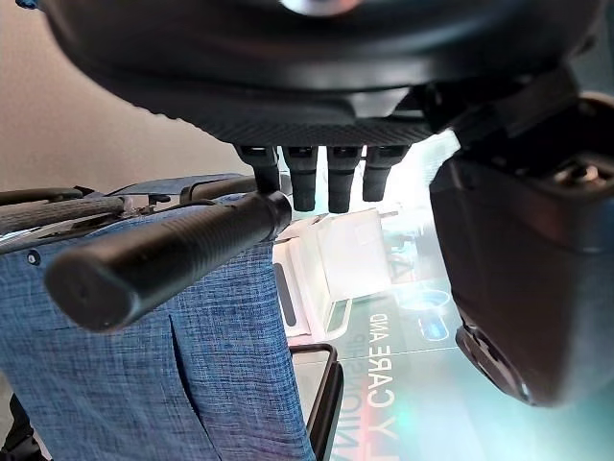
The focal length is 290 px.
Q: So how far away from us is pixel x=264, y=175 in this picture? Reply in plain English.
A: The camera sees pixel x=264, y=175 at a depth of 123 millimetres.
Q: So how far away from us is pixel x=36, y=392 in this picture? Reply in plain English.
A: The camera sees pixel x=36, y=392 at a depth of 312 millimetres.
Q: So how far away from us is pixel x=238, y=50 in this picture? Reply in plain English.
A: The camera sees pixel x=238, y=50 at a depth of 47 millimetres.
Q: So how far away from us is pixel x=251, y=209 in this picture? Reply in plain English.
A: The camera sees pixel x=251, y=209 at a depth of 119 millimetres.
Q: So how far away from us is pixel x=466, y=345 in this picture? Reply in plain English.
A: The camera sees pixel x=466, y=345 at a depth of 95 millimetres.
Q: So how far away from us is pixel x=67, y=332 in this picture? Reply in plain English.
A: The camera sees pixel x=67, y=332 at a depth of 287 millimetres.
